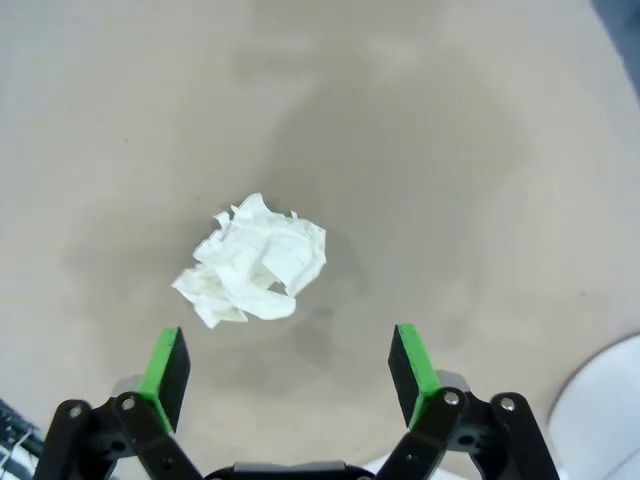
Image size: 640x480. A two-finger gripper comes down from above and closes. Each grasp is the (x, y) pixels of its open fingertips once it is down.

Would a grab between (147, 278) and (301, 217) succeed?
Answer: No

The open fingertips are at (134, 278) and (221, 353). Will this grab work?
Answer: No

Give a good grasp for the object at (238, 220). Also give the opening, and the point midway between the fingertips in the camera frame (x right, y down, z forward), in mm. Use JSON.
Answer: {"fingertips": [[192, 200], [310, 318]], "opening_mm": 85, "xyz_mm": [-32, 7, 174]}

